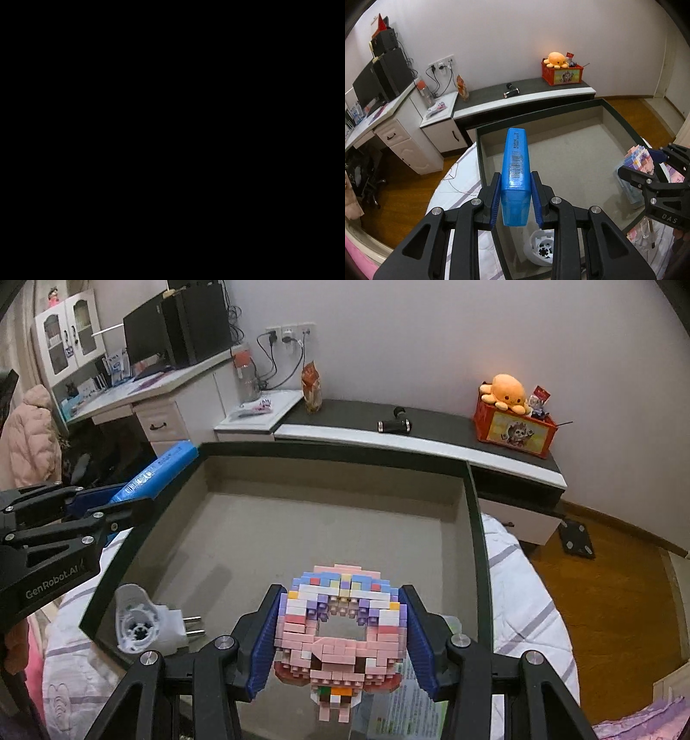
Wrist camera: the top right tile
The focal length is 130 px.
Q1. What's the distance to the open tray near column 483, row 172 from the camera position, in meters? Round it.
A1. Maybe 0.17 m.

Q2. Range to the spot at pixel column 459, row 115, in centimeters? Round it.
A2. Its depth is about 88 cm.

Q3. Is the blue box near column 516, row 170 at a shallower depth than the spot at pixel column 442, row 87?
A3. yes

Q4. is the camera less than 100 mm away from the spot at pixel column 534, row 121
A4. no

